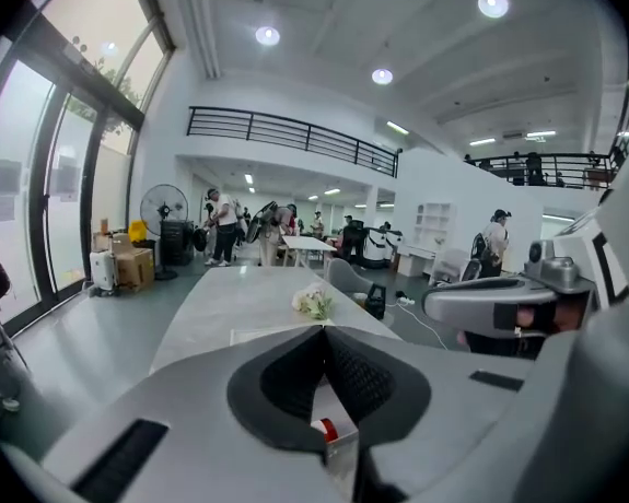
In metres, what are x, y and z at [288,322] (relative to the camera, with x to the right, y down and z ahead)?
(-0.088, 0.234, 0.523)

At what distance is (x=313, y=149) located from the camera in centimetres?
395.0

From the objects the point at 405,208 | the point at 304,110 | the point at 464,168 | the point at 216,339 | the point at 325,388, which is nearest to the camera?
the point at 325,388

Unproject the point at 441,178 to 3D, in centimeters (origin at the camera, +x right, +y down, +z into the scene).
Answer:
(308.7, -177.0, 318.9)

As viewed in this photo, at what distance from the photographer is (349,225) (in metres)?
3.00

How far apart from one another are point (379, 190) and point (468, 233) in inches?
120.00

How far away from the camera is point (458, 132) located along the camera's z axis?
4.70 metres

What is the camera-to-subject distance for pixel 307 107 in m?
3.58

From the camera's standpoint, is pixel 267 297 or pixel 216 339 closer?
pixel 216 339

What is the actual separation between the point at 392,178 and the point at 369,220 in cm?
163.6

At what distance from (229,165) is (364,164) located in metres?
4.19

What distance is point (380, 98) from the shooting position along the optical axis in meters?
3.92

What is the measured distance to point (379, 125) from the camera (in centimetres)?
485.6

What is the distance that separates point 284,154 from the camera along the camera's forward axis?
363.3cm

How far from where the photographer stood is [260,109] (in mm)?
3245

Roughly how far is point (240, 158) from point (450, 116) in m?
7.50

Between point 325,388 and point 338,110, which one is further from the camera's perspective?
point 338,110
